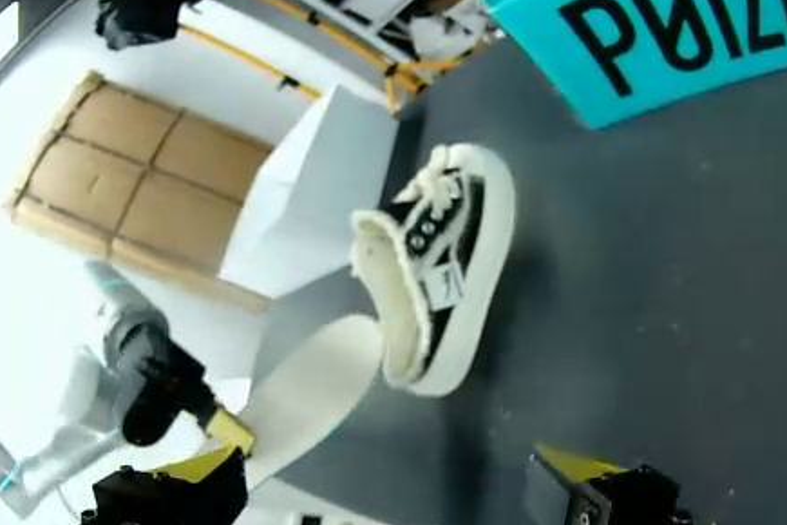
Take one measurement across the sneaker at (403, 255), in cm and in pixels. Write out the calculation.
Real size ≈ 13.7 cm
Endpoints: (354, 240), (494, 285)
Size in pixels = √((494 - 354)² + (285 - 240)²) = 147 px
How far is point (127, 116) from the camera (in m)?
1.295
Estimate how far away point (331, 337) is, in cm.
35.7
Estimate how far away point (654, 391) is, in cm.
19.8
